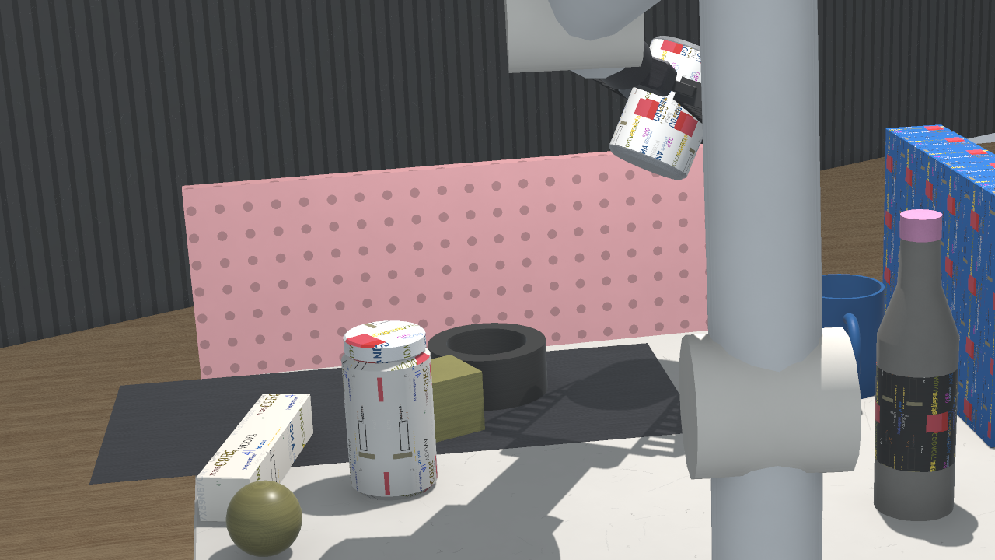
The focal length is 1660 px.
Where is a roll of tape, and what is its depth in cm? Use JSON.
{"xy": [500, 371], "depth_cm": 150.7}
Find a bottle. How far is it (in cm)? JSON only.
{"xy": [916, 382], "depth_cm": 122.2}
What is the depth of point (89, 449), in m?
3.774
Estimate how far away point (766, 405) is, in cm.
96.2
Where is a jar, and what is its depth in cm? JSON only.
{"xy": [389, 410], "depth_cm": 130.7}
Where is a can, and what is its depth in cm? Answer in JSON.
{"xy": [661, 120], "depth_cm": 143.3}
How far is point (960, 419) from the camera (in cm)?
144.3
